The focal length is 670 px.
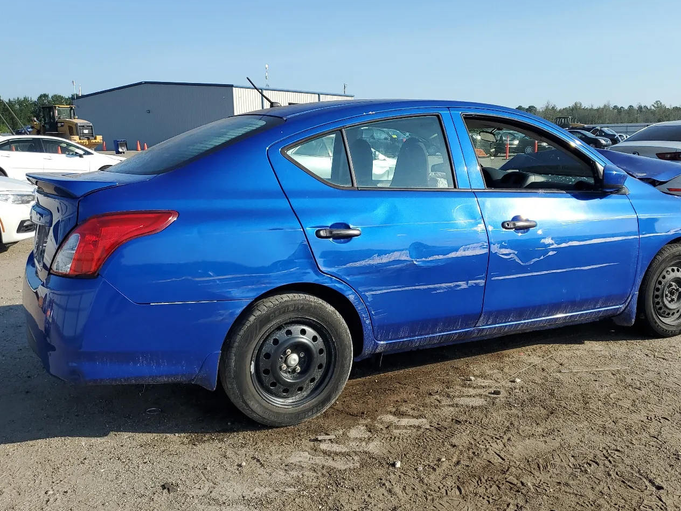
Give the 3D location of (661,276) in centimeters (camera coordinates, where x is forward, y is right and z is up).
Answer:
(462, 227, -15)

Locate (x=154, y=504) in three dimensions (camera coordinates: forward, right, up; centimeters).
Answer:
(285, -78, -105)

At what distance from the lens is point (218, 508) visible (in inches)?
110

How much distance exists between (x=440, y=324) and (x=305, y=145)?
127 centimetres

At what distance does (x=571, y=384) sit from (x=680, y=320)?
1405mm

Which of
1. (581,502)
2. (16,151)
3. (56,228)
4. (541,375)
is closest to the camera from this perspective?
(581,502)

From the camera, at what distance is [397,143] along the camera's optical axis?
3812 mm

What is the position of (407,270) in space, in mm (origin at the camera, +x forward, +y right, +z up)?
(3583, 359, -82)

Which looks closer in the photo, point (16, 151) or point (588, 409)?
point (588, 409)

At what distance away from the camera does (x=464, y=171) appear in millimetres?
3882

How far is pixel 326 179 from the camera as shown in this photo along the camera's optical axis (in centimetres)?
351

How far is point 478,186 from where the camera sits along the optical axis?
3892 millimetres

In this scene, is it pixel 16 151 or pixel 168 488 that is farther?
pixel 16 151

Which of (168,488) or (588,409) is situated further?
(588,409)

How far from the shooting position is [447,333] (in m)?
3.87

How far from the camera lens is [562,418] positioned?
140 inches

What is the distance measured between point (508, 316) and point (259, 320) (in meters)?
1.59

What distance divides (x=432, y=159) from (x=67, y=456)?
2459mm

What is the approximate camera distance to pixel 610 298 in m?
4.38

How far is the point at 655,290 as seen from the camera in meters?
4.65

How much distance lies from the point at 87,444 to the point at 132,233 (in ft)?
3.73

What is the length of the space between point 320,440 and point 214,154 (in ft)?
5.05

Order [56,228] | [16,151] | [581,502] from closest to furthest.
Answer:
[581,502], [56,228], [16,151]
